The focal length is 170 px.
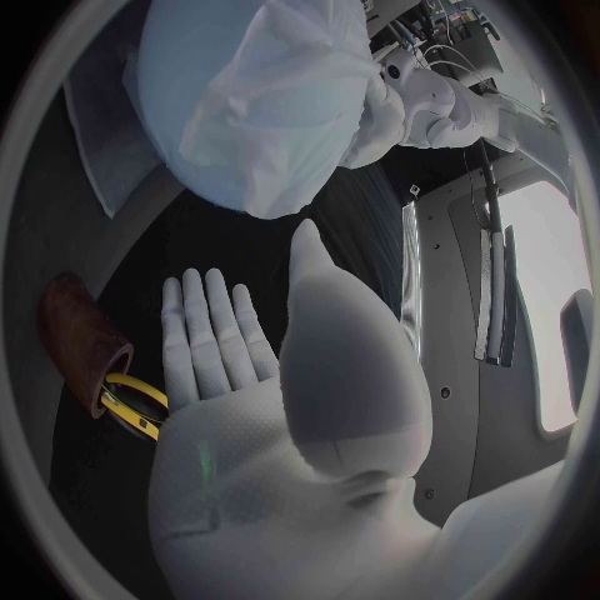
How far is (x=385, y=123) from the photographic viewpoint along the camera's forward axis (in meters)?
0.155

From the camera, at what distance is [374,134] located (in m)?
0.177

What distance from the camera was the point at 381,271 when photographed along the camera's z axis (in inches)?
59.03

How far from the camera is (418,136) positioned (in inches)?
7.03

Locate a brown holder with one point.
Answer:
(79, 341)

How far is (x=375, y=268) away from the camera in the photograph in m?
1.423

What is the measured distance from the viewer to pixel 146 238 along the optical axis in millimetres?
224

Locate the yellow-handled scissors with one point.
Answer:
(130,400)

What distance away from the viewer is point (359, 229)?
1301 millimetres

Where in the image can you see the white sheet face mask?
[280, 105]
